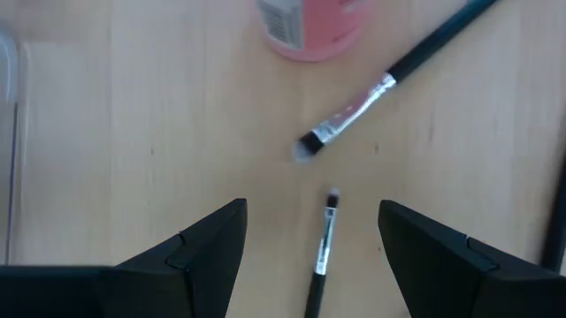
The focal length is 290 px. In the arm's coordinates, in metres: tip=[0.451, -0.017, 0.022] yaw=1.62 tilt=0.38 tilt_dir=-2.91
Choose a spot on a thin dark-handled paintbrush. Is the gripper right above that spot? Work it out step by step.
Thin dark-handled paintbrush: at (322, 252)
Where the gripper would land: (311, 205)
Error right in the picture ≈ 0.005 m
Error up in the picture ≈ -0.021 m
Picture right, in the arm's axes = (cos(yaw), sin(yaw)) = (cos(1.62), sin(1.62)) = (-0.049, 0.999)
Picture up, in the arm's axes = (-sin(yaw), cos(yaw)) = (-0.999, -0.049)
Move = error right × picture right + error up × picture up = 0.005 × (-0.049, 0.999) + (-0.021) × (-0.999, -0.049) = (0.021, 0.006) m
Target = tip + move = (0.451, -0.017) + (0.021, 0.006) = (0.472, -0.011) m
Distance to move = √(0.021² + 0.006²) = 0.022 m
Lined up (within 0.02 m)? 0.022 ≥ 0.02, so no
